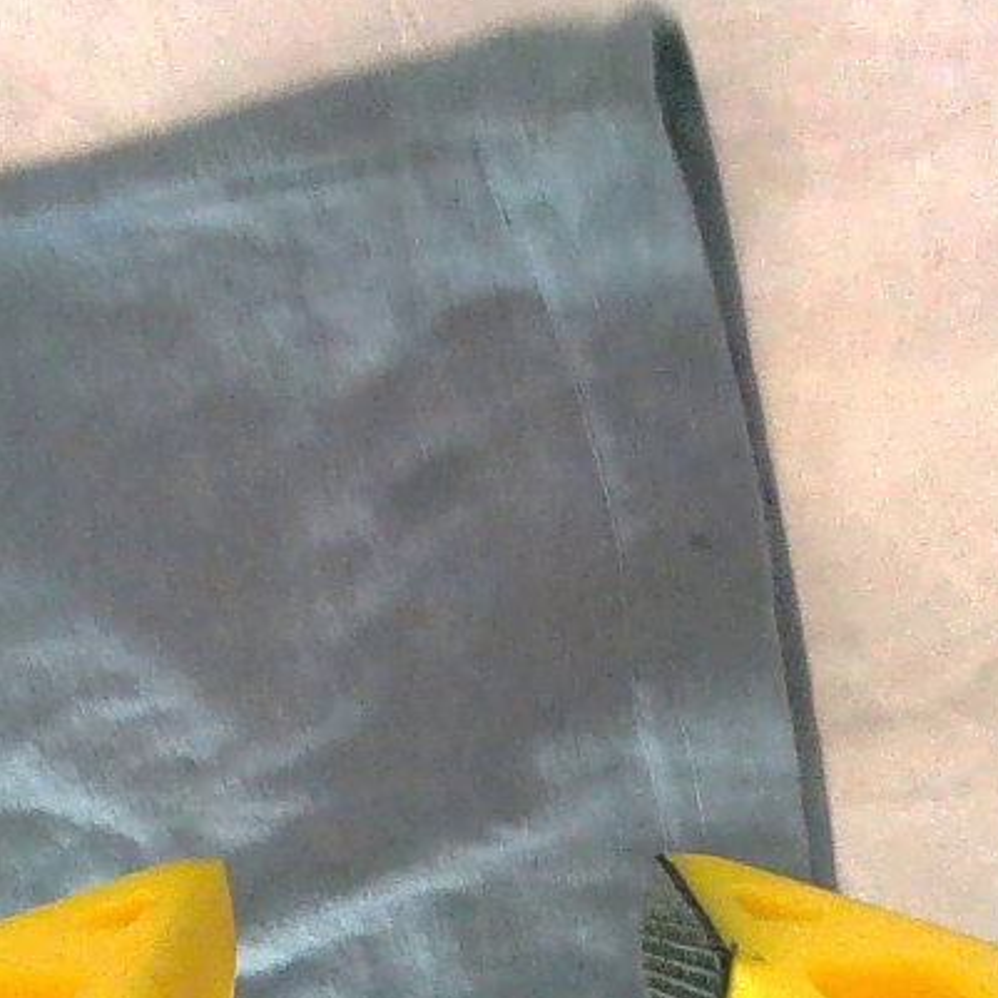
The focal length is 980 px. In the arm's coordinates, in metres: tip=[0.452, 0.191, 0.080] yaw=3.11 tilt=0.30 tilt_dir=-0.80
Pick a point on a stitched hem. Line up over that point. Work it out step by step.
Stitched hem: at (633, 513)
Spot straight below the gripper: (523, 660)
Gap right in the image ≈ 0.016 m
Gap up in the image ≈ 0.025 m
Image right, in the arm's axes = (cos(yaw), sin(yaw)) = (cos(3.11), sin(3.11)) = (-1.000, 0.032)
Image up, in the arm's axes = (-sin(yaw), cos(yaw)) = (-0.032, -1.000)
Move = gap right · image right + gap up · image up = 0.016 · (-1.000, 0.032) + 0.025 · (-0.032, -1.000) = (-0.017, -0.024) m
Goal = tip + move = (0.452, 0.191) + (-0.017, -0.024) = (0.435, 0.167) m
Distance to move = √((-0.017)² + (-0.024)²) = 0.029 m
Lined up before the move (within 0.02 m)? 0.029 ≥ 0.02, so no
